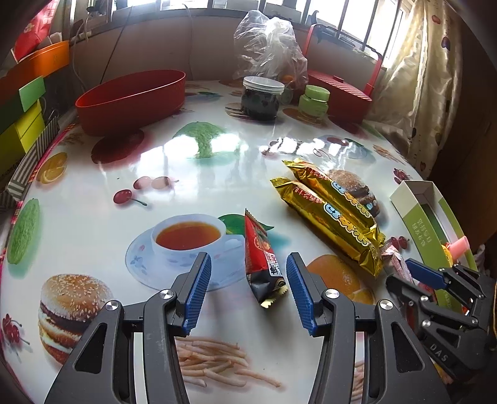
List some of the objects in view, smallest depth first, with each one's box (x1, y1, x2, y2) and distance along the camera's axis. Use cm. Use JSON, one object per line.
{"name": "red black snack packet", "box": [245, 209, 288, 308], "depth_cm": 10.8}
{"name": "gold snack packet", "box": [271, 177, 383, 277], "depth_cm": 15.8}
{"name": "gold snack packet", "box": [283, 159, 385, 249], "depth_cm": 18.9}
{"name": "red oval basket", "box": [75, 70, 186, 136], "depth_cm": 19.4}
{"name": "dark jar with lid", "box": [241, 76, 285, 121], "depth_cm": 27.7}
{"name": "green jar", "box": [299, 85, 330, 122], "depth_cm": 31.6}
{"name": "red basket with handle", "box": [303, 24, 383, 123], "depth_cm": 35.0}

